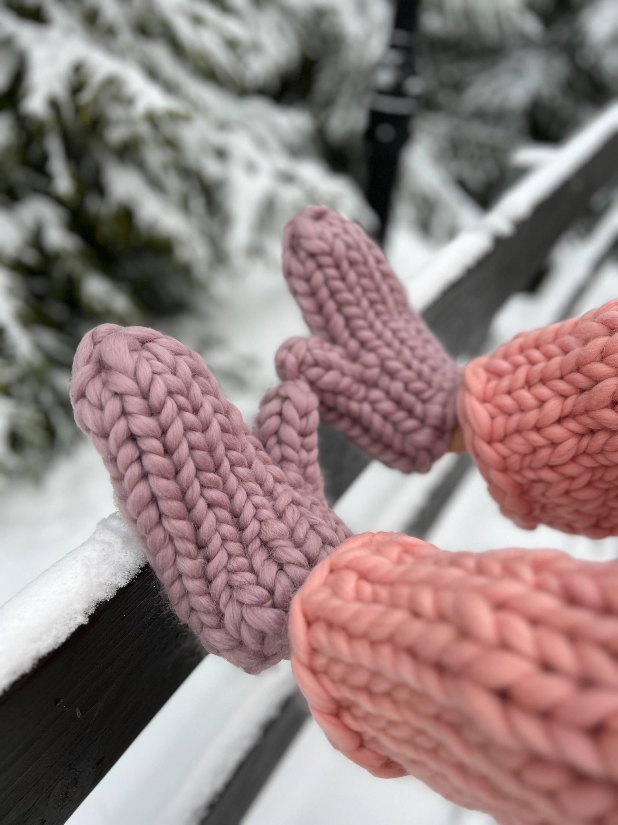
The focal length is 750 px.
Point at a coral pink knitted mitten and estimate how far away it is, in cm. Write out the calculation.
Location: (209, 485)
Endpoints: (113, 324), (286, 653)
Size in pixels = sqrt((286 - 113)^2 + (653 - 324)^2) = 372 px
Actual size: about 23.0 cm
Depth = focal length * actual size / size in pixels = 750 * 23.0 / 372 = 46.4 cm
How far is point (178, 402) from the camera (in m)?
0.455
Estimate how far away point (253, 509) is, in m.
0.486
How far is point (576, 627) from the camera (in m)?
0.337
